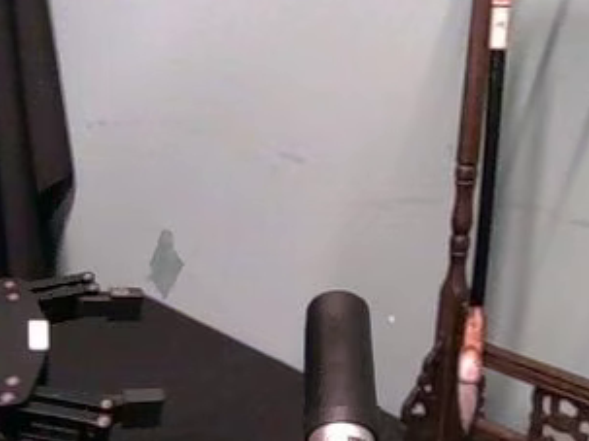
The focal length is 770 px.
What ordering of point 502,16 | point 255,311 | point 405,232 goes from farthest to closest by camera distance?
point 255,311, point 405,232, point 502,16

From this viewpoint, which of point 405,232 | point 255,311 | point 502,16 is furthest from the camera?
point 255,311

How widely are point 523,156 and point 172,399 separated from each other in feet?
1.073

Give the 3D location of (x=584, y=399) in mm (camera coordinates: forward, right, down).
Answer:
(380, 147, 91)

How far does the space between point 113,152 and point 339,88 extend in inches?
15.43

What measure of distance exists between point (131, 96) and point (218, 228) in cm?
20.4

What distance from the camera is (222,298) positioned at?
752 millimetres

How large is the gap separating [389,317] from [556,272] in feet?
0.496

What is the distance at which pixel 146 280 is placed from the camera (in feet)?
2.869

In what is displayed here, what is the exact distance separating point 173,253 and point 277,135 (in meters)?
0.226

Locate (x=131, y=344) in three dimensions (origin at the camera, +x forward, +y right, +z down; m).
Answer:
(0.715, -0.153, 0.117)

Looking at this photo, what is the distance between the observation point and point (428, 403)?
0.439 metres

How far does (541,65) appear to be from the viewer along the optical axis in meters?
0.451

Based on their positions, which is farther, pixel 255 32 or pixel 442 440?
pixel 255 32

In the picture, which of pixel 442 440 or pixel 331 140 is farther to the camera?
pixel 331 140

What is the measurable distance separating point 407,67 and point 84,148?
1.769 ft

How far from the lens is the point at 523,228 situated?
1.549 feet

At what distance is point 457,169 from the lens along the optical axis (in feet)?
1.385

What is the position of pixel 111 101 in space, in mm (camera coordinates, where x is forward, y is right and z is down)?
(884, -207, -134)

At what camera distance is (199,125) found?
0.750m

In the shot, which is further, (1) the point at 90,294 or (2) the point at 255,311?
(2) the point at 255,311

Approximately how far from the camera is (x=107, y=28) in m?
0.867

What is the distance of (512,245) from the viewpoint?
18.88 inches
